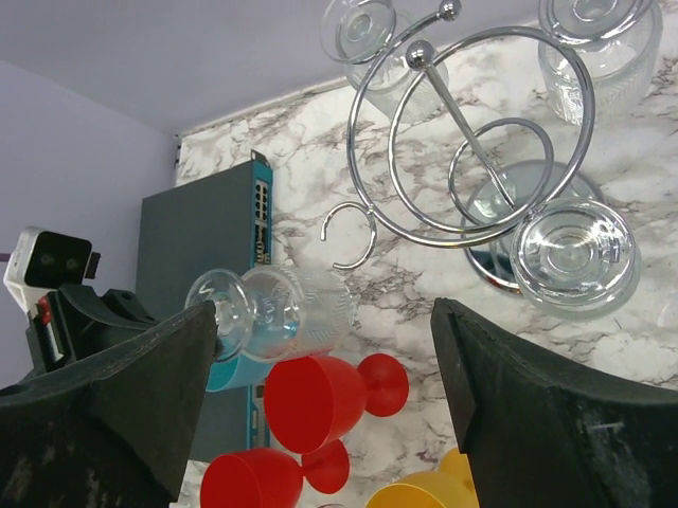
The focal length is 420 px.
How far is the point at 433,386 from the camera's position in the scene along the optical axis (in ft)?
1.555

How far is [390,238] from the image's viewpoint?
535 mm

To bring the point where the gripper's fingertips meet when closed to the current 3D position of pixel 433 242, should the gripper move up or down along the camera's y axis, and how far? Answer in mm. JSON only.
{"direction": "up", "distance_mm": 28}

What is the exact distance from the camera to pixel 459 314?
0.125m

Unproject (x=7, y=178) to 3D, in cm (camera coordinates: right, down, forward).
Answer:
(-50.9, -12.0, 62.5)

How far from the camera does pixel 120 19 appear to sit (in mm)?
535

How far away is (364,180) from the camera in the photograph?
0.571 meters

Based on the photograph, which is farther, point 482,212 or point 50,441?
point 482,212

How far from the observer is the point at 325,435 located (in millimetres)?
352

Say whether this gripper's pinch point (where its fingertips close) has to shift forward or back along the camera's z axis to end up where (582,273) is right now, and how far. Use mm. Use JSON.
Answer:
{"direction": "forward", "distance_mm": 55}

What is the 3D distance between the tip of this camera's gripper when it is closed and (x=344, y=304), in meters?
0.173

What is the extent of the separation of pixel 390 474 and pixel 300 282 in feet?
1.062

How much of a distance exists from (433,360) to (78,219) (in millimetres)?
630

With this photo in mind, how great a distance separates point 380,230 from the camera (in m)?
0.544

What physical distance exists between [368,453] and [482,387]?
45.2cm

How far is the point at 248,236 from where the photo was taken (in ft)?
2.015

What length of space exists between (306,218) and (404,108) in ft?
1.037

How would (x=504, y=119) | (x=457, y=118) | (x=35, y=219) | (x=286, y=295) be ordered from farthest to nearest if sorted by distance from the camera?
(x=35, y=219) > (x=504, y=119) > (x=286, y=295) > (x=457, y=118)

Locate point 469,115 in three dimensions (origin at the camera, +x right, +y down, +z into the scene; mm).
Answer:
(156, -172, 505)

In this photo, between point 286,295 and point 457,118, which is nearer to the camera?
point 457,118

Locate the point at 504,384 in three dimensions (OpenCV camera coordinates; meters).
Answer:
(0.034, 0.027, 0.088)

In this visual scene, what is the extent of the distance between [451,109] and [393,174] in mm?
78

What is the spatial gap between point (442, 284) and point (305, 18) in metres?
0.373

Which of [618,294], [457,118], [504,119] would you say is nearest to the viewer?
[618,294]

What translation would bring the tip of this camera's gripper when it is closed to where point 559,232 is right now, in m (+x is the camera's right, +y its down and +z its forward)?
(0.118, -0.032, 0.063)

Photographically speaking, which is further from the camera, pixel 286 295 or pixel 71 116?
pixel 71 116

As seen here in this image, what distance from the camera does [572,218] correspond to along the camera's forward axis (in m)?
0.210
